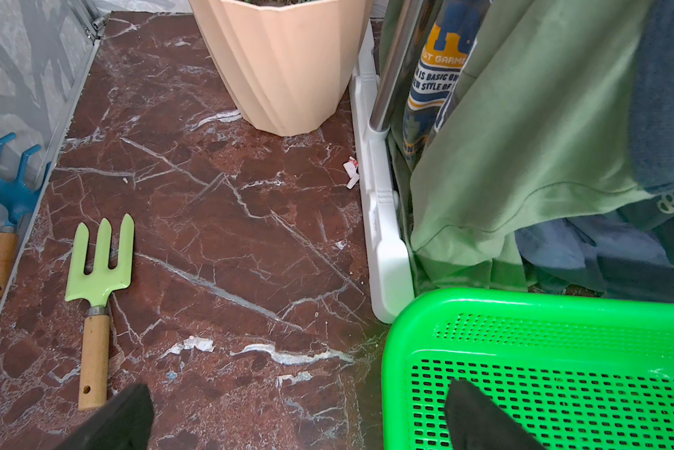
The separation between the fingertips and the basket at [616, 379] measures 39.3 centimeters.
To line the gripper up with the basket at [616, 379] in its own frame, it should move 31.6 centimeters right and 18.1 centimeters down.
